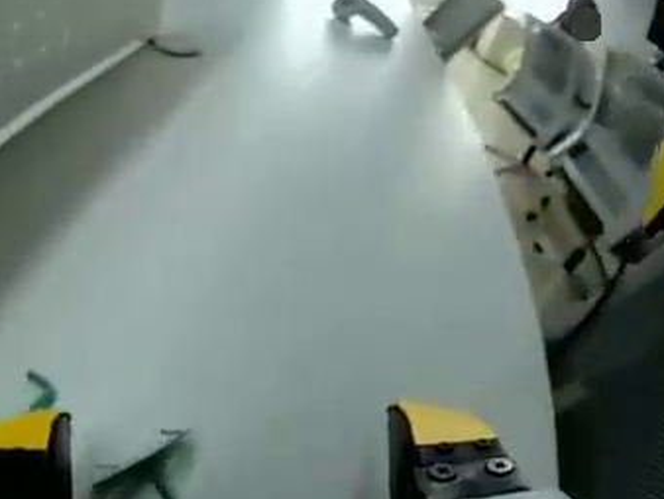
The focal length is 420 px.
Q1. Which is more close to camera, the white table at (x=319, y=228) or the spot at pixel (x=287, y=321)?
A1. spot at pixel (x=287, y=321)

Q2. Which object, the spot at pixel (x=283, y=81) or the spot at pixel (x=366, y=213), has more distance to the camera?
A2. spot at pixel (x=283, y=81)

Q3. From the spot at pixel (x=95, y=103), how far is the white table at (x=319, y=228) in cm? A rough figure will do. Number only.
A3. 19

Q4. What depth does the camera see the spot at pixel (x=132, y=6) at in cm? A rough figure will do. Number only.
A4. 30

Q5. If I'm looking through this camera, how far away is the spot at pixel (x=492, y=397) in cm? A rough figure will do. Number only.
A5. 21

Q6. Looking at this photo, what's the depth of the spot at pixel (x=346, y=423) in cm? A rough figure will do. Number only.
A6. 17

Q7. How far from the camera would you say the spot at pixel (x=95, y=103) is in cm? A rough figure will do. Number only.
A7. 26

